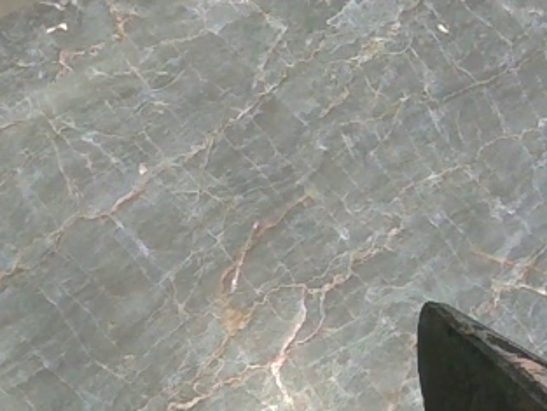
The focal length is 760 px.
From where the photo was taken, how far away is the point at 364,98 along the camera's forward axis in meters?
0.369

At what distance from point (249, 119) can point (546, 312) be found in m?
0.169

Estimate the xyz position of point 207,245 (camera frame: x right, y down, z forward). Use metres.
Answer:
(-0.030, 0.018, 0.333)

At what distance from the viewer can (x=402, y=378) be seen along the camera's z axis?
34.5 centimetres

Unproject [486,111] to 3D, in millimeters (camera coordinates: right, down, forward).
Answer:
(104, -46, 386)

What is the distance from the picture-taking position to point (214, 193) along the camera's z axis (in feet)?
1.113

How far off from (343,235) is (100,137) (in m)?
0.119

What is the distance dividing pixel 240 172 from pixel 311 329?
7.8 cm

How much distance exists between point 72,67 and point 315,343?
16.4 cm

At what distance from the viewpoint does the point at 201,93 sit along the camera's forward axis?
0.348 m

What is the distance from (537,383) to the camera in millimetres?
103

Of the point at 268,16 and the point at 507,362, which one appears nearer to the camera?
the point at 507,362

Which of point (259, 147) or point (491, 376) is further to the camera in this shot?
point (259, 147)

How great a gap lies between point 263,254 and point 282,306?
0.025 meters

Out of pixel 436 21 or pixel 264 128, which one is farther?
pixel 436 21

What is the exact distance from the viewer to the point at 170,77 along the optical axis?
0.345m

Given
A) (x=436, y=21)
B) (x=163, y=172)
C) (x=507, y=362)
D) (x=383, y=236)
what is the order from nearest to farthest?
(x=507, y=362) < (x=163, y=172) < (x=383, y=236) < (x=436, y=21)

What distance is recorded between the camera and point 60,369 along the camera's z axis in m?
0.305

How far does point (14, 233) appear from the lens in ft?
1.023

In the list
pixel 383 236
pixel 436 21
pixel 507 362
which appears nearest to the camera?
pixel 507 362

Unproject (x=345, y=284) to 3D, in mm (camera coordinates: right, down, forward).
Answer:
(32, 36, 347)

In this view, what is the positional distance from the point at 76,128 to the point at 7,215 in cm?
4.9

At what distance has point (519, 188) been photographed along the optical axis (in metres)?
0.382
